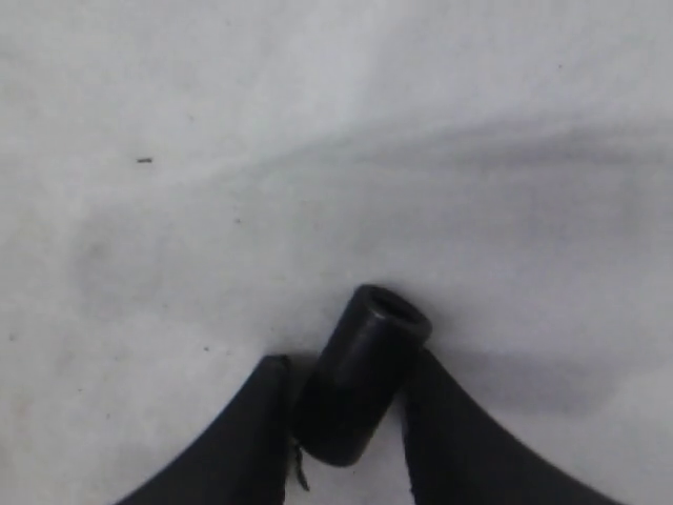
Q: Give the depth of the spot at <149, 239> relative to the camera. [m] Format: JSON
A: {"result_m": 0.112}
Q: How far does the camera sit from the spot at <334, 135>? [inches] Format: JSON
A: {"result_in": 4.2}
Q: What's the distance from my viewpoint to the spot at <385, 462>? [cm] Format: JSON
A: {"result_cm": 12.6}
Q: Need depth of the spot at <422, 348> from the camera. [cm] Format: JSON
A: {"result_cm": 11.5}
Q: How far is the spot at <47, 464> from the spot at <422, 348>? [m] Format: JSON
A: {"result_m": 0.095}
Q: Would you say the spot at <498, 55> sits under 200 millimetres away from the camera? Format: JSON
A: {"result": true}
